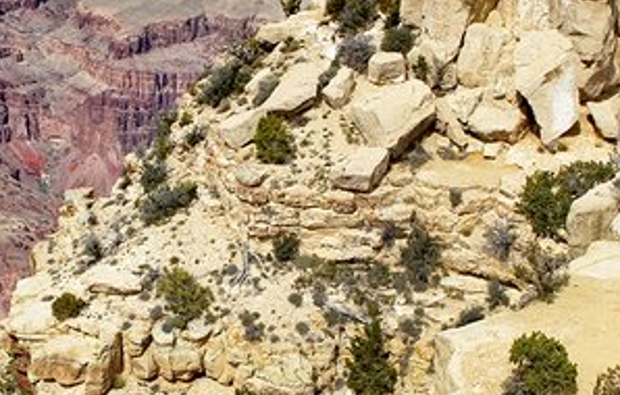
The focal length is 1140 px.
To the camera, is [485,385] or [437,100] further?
[437,100]

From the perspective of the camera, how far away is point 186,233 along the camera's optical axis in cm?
2839

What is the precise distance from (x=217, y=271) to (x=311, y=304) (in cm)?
235

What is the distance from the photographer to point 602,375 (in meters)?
19.8

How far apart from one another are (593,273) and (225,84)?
12649 millimetres

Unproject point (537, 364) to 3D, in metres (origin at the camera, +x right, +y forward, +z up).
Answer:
(3.84, 20.35, -2.85)

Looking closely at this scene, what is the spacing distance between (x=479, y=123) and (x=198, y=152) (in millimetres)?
7623

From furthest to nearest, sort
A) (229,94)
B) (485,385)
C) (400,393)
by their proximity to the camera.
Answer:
(229,94) → (400,393) → (485,385)

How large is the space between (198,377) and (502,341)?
6611mm

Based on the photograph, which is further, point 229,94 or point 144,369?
point 229,94

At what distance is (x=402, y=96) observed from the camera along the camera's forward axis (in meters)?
28.3

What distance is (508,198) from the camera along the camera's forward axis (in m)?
26.7

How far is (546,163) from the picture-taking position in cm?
2847

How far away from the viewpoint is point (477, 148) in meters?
28.7

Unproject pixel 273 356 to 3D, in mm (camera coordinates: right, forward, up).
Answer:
(-801, 24680, -3394)

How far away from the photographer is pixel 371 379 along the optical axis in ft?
81.9

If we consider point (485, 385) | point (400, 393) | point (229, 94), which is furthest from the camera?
point (229, 94)

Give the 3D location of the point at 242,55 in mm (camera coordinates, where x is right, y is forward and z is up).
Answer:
(-2040, 34338, 4294)

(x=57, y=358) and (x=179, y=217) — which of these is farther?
(x=179, y=217)

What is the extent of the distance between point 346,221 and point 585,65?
776 cm

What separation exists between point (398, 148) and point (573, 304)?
6126 millimetres

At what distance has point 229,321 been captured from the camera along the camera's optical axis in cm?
2500

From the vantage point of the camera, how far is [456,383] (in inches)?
841
